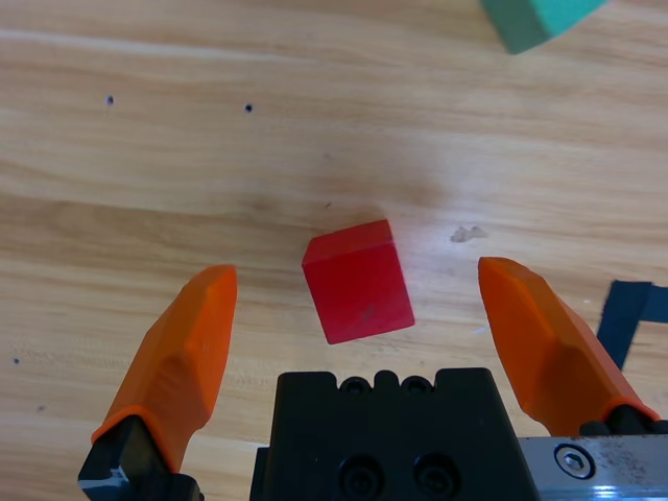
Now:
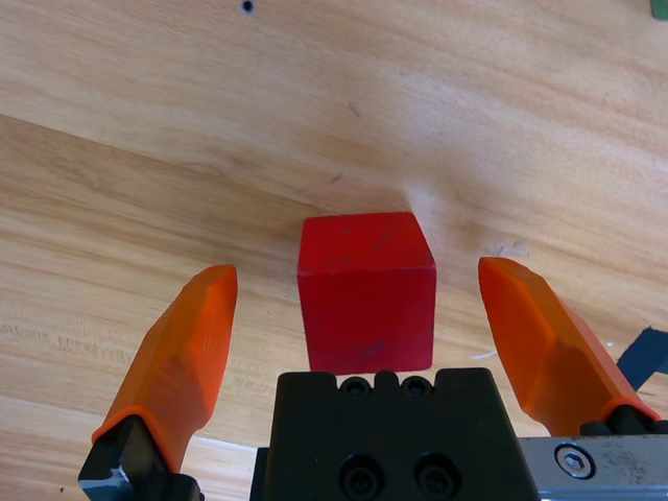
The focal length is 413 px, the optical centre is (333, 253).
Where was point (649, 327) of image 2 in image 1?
[615, 279]
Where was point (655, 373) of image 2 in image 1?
[641, 322]
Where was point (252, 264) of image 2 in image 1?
[279, 281]
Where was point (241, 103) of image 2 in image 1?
[254, 167]
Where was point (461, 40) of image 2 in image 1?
[388, 95]
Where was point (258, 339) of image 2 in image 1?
[295, 344]
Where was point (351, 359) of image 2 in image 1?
[351, 322]
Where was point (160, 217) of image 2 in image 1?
[211, 257]
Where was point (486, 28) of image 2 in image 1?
[403, 85]
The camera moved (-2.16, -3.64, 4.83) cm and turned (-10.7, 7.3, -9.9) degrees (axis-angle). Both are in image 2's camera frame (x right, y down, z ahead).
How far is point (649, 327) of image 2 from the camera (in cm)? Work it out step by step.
Match in image 1: (615, 279)
Lens distortion: small
With the camera's turn undone = (615, 279) rotated by (10.7, -7.3, 9.9) degrees = (541, 243)
Parallax in x = 541 − 649 = -108 px
Pixels from centre = 541 − 333 = 208 px
Depth = (focal length × move right − pixels from centre × move ahead) ÷ parallax = (413 × (-2.16) − 208 × 4.83) ÷ (-108) = (-892.08 − 1004.64) ÷ (-108) = -1896.72 ÷ (-108) = 17.6 cm
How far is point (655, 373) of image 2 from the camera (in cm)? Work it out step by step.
Match in image 1: (641, 322)
Lens distortion: small
With the camera's turn undone = (641, 322) rotated by (10.7, -7.3, 9.9) degrees = (552, 285)
Parallax in x = 552 − 655 = -103 px
Pixels from centre = 552 − 333 = 219 px
Depth = (focal length × move right − pixels from centre × move ahead) ÷ parallax = (413 × (-2.16) − 219 × 4.83) ÷ (-103) = (-892.08 − 1057.77) ÷ (-103) = -1949.85 ÷ (-103) = 18.9 cm
